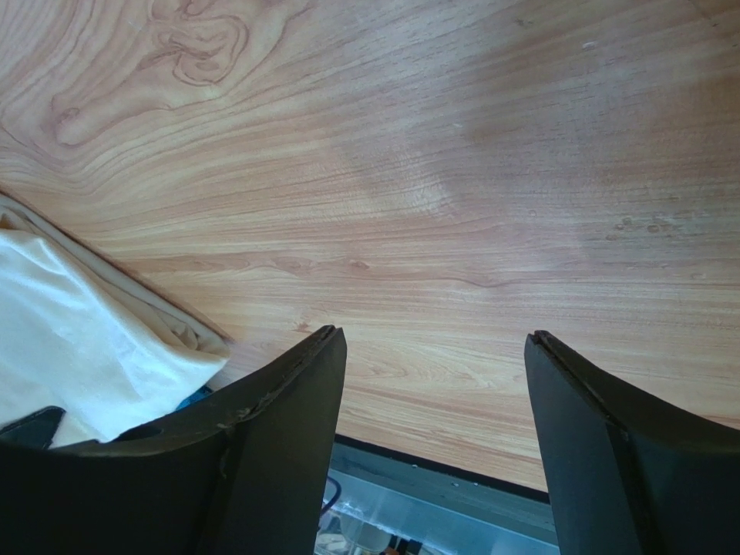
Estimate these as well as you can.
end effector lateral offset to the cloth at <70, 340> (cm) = left: 30.6
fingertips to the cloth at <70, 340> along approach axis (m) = 0.138
